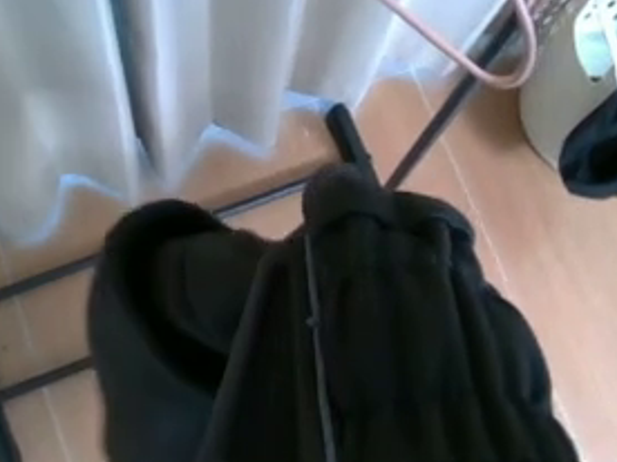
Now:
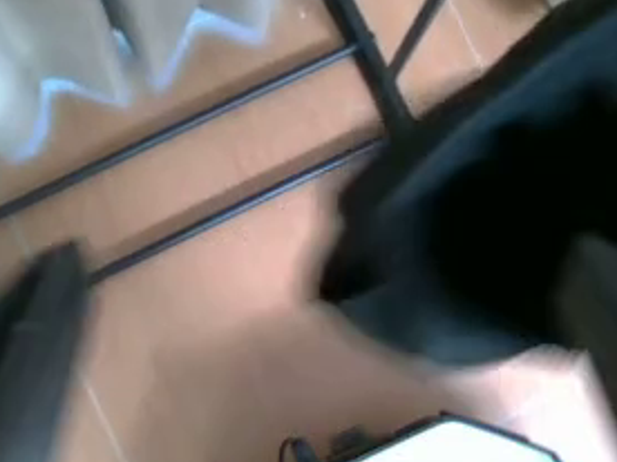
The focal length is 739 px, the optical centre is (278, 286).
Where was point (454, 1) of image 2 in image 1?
[447, 135]
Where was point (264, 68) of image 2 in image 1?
[268, 179]
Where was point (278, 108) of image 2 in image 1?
[278, 216]
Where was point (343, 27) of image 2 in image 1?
[342, 148]
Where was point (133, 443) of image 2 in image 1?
out of view
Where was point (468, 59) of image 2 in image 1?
[456, 186]
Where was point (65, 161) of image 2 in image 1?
[73, 249]
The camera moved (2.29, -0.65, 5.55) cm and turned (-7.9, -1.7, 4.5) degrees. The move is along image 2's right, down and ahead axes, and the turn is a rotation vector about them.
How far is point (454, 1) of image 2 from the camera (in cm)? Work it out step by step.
In image 1: (447, 135)
Lens distortion: small
Without the rotation = (447, 135) rotated by (7.9, 1.7, -4.5) degrees = (460, 9)
Shift in y = 9 − 1 = 8 px, too small to triangulate
Estimated depth ≈ 129.6 cm
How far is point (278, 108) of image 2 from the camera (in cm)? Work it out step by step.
In image 1: (278, 216)
Lens distortion: small
Without the rotation = (278, 216) rotated by (7.9, 1.7, -4.5) degrees = (291, 111)
Shift in x = 291 − 278 = 13 px
Pixels from centre = 291 − 278 = 13 px
Depth = (focal length × move right − pixels from centre × move ahead) / shift = (739 × 2.29 − 13 × 5.55) / 13 = (1692.31 − 72.15) / 13 = 1620.16 / 13 = 124.6 cm
